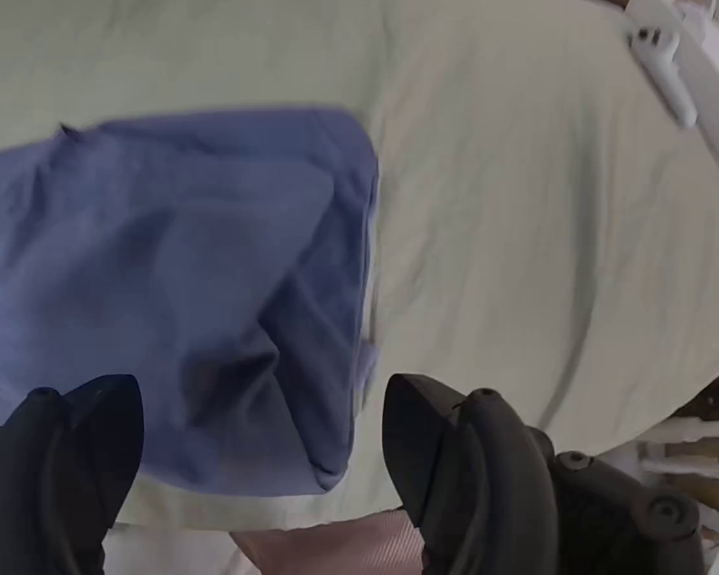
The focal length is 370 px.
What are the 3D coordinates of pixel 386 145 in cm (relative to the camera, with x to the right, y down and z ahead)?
(1.8, -8.1, 20.3)

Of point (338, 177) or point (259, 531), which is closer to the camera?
point (259, 531)

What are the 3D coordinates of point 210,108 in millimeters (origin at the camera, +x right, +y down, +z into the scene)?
(-88, -110, 192)

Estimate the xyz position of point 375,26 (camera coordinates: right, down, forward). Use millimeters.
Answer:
(24, -195, 233)

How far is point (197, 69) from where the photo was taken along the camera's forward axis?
0.201m

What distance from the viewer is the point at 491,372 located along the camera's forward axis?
179 millimetres

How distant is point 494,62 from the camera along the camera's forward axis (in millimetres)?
241

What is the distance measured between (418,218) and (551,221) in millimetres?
88

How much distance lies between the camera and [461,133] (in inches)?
8.42

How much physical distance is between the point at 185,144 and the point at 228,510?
0.654 feet

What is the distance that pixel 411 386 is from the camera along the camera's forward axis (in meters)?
0.113

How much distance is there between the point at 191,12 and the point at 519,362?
1.118 feet

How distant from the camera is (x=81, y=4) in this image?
0.691 feet

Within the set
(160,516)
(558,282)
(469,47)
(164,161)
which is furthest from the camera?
(469,47)

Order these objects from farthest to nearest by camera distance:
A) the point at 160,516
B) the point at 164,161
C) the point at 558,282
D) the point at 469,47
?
the point at 469,47 > the point at 558,282 > the point at 164,161 > the point at 160,516

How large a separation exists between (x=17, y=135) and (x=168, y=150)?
0.468 feet

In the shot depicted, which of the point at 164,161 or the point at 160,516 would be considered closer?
the point at 160,516

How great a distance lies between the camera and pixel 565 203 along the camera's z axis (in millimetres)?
212

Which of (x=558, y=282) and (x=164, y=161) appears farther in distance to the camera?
(x=558, y=282)

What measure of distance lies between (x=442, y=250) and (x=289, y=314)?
3.35 inches

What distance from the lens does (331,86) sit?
210 mm

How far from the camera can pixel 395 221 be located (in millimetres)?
191

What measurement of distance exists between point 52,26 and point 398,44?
0.337 m
